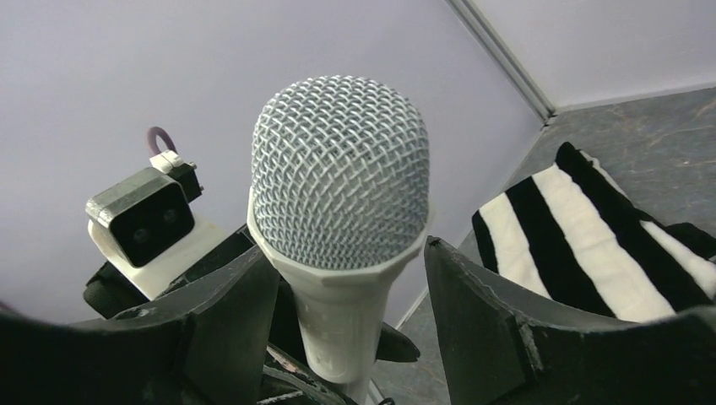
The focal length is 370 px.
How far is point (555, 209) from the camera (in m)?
0.59
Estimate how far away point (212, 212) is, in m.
0.67
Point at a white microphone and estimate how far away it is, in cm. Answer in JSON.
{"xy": [339, 169], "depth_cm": 7.9}
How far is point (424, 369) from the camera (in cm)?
61.7
